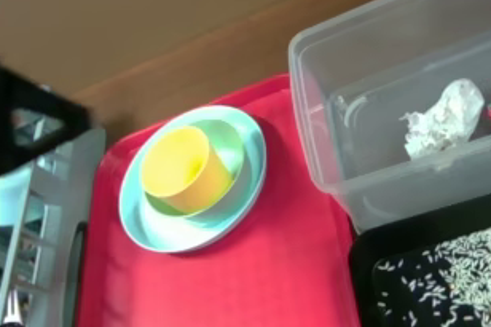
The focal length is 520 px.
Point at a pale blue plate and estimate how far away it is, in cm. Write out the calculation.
Pixel: (166, 233)
Edges: (133, 240), (254, 120)
Size in the image = √((254 - 133)² + (240 - 120)²) = 170 px
Actual size ≈ 18.4 cm
Depth = focal length · actual size / size in the image = 520 · 18.4 / 170 = 56.3 cm
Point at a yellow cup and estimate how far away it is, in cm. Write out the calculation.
Pixel: (184, 174)
Edges: (160, 140), (205, 208)
Size in the image = √((205 - 160)² + (208 - 140)²) = 82 px
Actual size ≈ 8.0 cm
Depth = focal length · actual size / size in the image = 520 · 8.0 / 82 = 50.7 cm
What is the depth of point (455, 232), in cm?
42.8
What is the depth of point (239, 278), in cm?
49.5
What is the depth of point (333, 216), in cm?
49.1
